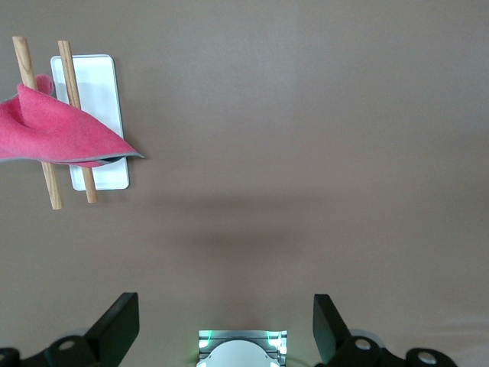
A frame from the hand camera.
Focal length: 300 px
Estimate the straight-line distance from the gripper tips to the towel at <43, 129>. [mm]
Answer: Close to 382mm.
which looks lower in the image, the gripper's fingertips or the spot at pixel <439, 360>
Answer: The spot at pixel <439, 360> is lower in the image.
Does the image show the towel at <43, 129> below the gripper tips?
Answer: No.
